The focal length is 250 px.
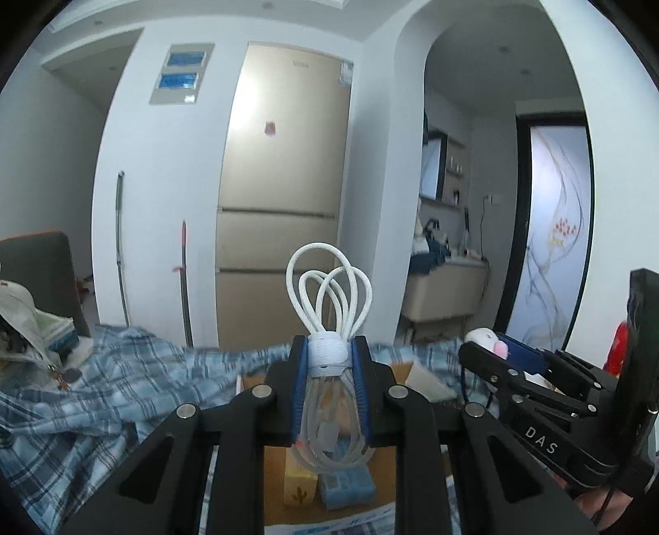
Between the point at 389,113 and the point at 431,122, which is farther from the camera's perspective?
the point at 431,122

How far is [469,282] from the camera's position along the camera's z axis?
158.4cm

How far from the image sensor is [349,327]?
0.415 ft

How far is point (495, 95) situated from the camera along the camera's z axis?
1395 millimetres

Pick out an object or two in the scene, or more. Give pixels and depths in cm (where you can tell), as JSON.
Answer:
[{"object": "blue crinkled pack", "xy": [348, 489], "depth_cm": 14.7}, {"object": "arch", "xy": [407, 89], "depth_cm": 111.4}, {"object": "dark chair", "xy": [37, 280]}, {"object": "yellow carton", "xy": [300, 488], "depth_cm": 13.2}, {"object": "coiled white cable", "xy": [330, 305]}]

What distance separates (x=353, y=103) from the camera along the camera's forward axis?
148.1 cm

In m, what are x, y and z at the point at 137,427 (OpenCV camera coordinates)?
(-0.189, 0.148, 0.161)

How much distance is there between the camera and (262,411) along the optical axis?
0.071 m

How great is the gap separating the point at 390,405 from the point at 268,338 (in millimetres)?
1103

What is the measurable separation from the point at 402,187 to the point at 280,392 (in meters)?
1.348

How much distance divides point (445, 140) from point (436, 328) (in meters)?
1.685

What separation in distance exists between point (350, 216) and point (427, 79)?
147.0cm

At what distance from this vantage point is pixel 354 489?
147mm

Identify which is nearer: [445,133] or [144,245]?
[144,245]

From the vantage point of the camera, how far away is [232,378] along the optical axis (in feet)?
0.946

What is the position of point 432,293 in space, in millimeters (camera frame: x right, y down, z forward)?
(636, 98, 1477)

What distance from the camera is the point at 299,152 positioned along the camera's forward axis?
95.6 centimetres

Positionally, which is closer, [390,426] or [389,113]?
[390,426]
